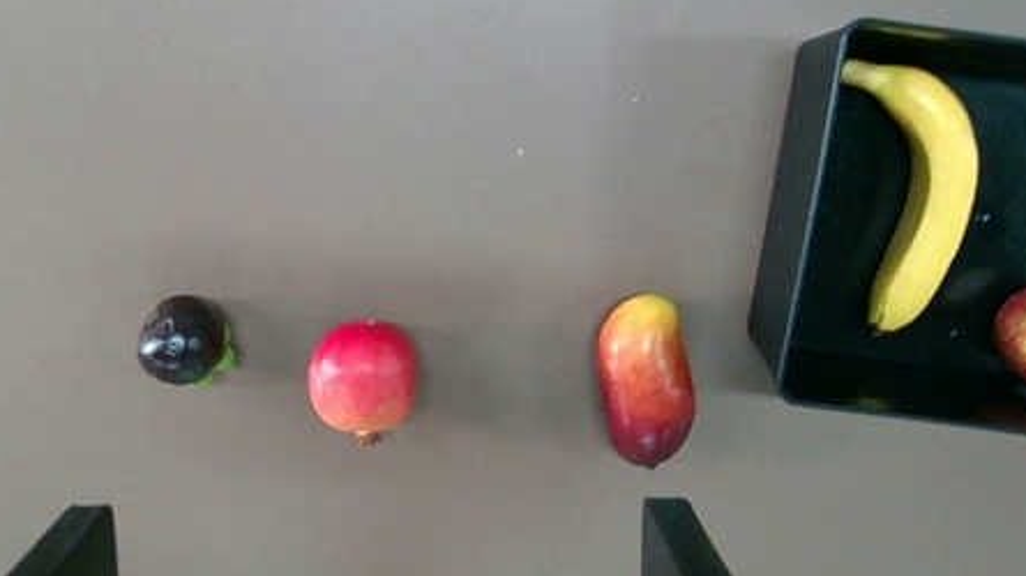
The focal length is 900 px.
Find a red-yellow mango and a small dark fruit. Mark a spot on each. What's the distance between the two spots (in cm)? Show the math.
Red-yellow mango: at (646, 379), depth ≈ 60.0 cm
Small dark fruit: at (185, 339), depth ≈ 61.4 cm
Offset in the image plane ≈ 31.5 cm
Depth offset = 61.4 - 60.0 = 1.4 cm
Total distance = √(offset in the image plane² + depth offset²) = √(31.5² + 1.4²) = 31.5 cm
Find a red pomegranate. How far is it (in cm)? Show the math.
Pixel: (363, 379)
Edges: (363, 321), (363, 438)
Apparent size = 438 - 321 = 117 px
Actual size ≈ 8.0 cm
Depth = focal length × actual size / apparent size = 900 × 8.0 / 117 = 61.5 cm
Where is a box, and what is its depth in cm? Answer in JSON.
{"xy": [798, 222], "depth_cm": 55.9}
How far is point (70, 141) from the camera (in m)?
0.652
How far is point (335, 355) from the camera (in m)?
0.609
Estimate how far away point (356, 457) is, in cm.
67.6
